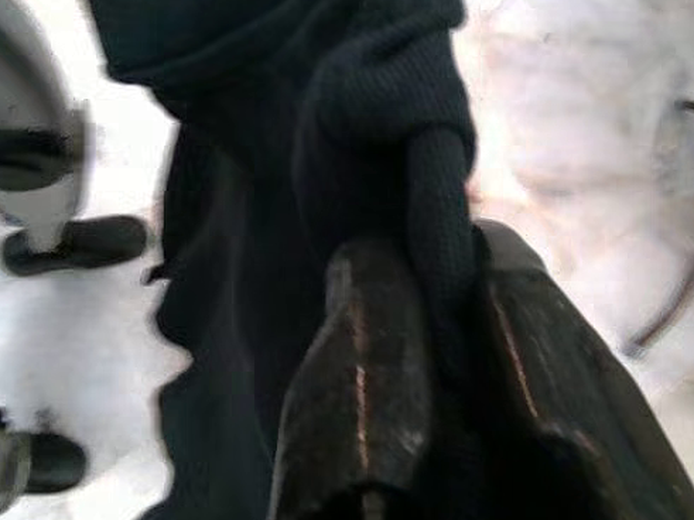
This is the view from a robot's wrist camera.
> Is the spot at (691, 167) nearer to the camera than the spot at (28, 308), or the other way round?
The spot at (28, 308).
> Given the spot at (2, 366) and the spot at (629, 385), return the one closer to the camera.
The spot at (629, 385).
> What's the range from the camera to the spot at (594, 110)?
108.1 centimeters.
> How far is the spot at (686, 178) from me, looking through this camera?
111.5 centimeters.
